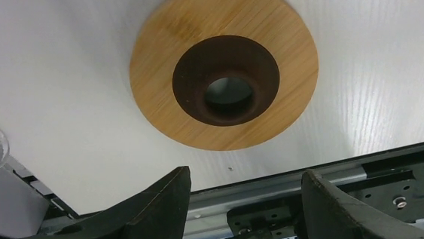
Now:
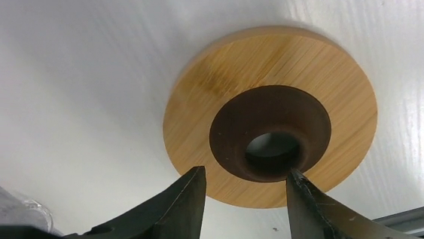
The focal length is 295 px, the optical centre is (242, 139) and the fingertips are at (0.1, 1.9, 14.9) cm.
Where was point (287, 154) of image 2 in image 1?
[242, 100]
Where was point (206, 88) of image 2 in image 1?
[173, 32]
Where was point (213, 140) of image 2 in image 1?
[176, 82]
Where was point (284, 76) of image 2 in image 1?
[242, 28]
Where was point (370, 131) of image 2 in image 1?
[312, 85]
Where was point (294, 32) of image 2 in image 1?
out of view
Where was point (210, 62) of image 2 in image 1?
[177, 8]
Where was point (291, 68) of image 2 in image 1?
[249, 22]
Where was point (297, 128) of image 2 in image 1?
[250, 76]
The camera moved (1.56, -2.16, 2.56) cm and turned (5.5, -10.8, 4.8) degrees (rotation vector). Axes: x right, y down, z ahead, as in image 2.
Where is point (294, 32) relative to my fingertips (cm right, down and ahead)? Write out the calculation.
In image 1: out of view, so can't triangulate
Depth by eye: about 13.5 cm
Right of the camera = (x - centre x) * depth / focal length = (294 - 242) * 13.5 / 295 = 2.4 cm
Down from the camera = (y - centre y) * depth / focal length = (32 - 139) * 13.5 / 295 = -4.9 cm
From the fingertips = (right, down, depth) - fingertips = (2.4, -4.9, 13.5) - (0.1, 1.9, 14.9) = (2.3, -6.8, -1.4) cm
If I closed now, would that point be between the fingertips? no
